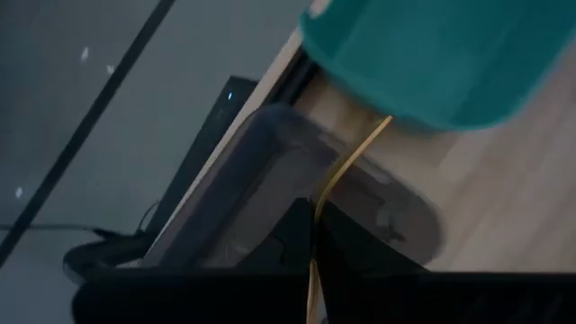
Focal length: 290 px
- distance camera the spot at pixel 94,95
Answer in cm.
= 133.7
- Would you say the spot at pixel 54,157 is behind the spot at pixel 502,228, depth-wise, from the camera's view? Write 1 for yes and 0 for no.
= 1
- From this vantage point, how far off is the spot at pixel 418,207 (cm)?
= 17.3
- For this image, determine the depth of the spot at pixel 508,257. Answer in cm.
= 21.8
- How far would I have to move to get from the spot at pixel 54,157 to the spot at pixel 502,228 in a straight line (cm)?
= 168.4
